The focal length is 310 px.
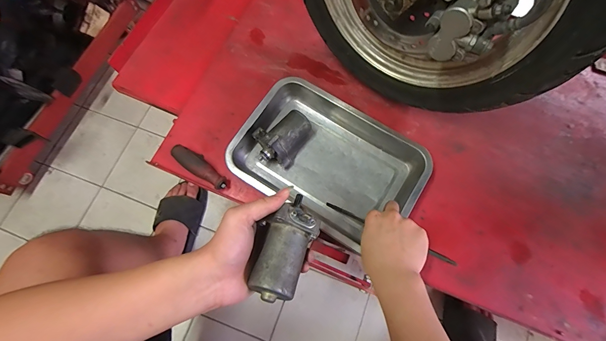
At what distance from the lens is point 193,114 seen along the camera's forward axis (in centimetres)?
59.3

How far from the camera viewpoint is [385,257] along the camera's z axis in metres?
0.397

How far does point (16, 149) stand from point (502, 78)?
1057mm

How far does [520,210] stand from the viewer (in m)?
0.545

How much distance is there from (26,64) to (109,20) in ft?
0.860

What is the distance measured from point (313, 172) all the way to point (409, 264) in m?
0.238

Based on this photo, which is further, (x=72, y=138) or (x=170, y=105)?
(x=72, y=138)

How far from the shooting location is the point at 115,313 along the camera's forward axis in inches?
10.89

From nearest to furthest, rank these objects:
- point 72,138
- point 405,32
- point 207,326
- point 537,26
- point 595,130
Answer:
1. point 537,26
2. point 405,32
3. point 595,130
4. point 207,326
5. point 72,138

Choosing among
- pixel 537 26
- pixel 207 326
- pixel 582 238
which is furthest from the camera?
pixel 207 326

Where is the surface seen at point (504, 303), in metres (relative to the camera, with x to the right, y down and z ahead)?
(0.323, 0.212, 0.495)

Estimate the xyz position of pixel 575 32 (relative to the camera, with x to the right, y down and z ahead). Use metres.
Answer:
(0.292, -0.148, 0.332)

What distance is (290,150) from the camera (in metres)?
0.557

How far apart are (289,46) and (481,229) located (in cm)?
50.7

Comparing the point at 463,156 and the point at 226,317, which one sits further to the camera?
the point at 226,317

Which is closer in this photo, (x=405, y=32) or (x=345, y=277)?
(x=405, y=32)

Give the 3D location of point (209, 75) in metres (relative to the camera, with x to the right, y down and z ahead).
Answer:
(-0.187, -0.189, 0.618)

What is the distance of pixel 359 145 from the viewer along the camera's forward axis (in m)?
0.575

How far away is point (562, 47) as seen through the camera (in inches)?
13.69

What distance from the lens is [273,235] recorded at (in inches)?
13.00

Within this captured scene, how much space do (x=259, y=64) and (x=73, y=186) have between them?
68.0 centimetres

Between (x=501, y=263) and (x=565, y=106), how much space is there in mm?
345

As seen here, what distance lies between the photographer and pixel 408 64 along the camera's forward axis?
52.5cm
